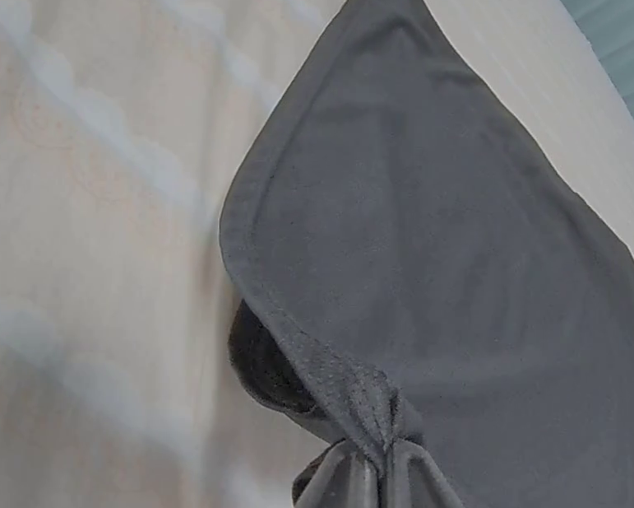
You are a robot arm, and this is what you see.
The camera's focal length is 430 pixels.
measured depth of pixel <538, 251> (mm)	330
measured depth of pixel <420, 135> (mm)	270
measured depth of pixel <450, 117> (mm)	304
measured depth of pixel <119, 288> (mm)	141
measured depth of pixel <280, 249> (mm)	182
